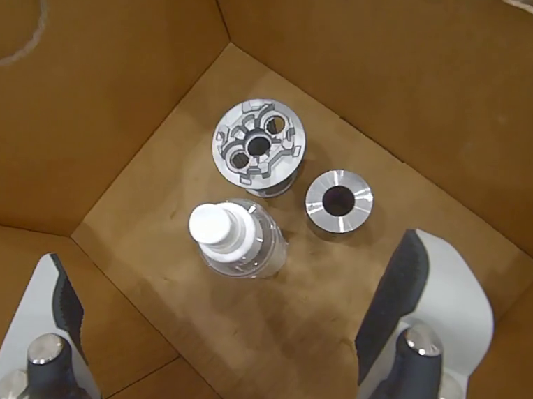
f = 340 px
- Left or right: which direction should I push the cardboard box at (33, 40) to widen its gap from the photo's centre line?
- Left
- If this photo were printed on thin paper, held up to a light and viewed from the back, on which side would the cardboard box at (33, 40) be: left or right?
- Right
